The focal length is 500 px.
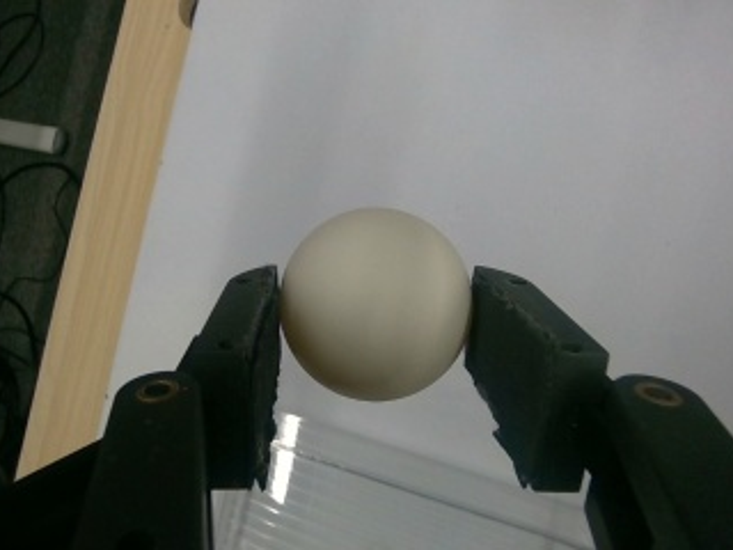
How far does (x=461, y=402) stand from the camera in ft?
1.111

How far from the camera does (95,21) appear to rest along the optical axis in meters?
1.291

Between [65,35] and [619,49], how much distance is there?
149.5cm

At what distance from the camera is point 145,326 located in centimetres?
41.2

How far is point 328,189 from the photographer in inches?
14.78

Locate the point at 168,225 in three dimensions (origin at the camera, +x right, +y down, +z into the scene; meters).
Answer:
(-0.168, -0.042, 0.411)

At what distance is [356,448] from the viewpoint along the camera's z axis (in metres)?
0.353

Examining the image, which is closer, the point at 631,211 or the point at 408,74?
the point at 631,211

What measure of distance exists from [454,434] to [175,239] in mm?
269

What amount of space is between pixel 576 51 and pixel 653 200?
110 mm

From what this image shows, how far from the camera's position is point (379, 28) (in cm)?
37.3

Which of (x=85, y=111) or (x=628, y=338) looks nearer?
(x=628, y=338)

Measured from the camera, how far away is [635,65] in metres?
0.325

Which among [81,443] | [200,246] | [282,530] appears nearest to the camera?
[282,530]

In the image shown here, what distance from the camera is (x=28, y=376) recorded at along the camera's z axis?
50.24 inches

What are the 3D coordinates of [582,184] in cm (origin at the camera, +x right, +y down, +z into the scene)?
(13.8, -5.8, 32.9)

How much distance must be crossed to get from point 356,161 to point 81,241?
277 mm

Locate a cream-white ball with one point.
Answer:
[374,303]
